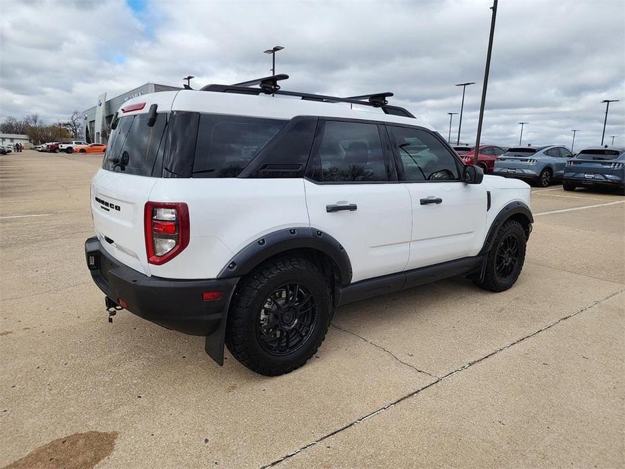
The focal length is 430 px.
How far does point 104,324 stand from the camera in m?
3.64

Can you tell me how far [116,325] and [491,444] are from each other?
294 centimetres

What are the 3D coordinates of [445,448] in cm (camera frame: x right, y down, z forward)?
(70, 113, 227)

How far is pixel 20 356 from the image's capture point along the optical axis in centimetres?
307

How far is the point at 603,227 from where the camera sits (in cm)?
870

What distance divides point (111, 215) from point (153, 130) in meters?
0.68

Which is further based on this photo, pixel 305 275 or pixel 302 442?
pixel 305 275

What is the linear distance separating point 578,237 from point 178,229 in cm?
757

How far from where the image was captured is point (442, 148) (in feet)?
13.0

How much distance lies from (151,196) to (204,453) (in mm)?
1391

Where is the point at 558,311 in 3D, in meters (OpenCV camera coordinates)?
(2.37, 0.74, 4.13)

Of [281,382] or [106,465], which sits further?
[281,382]

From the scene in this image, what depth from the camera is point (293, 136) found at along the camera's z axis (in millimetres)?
2916

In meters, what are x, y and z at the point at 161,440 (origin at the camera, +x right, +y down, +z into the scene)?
(-0.80, 1.09, 2.27)

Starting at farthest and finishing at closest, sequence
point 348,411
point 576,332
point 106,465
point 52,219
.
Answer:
1. point 52,219
2. point 576,332
3. point 348,411
4. point 106,465

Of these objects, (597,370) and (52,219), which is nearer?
(597,370)

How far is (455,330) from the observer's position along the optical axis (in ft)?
12.0

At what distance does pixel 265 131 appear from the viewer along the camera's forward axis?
2814 mm

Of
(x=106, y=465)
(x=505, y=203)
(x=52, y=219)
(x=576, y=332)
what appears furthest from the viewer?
(x=52, y=219)

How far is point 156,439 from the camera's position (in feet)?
7.48

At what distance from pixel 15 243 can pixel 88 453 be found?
527 cm

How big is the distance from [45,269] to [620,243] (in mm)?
8646

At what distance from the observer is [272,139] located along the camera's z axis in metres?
2.83
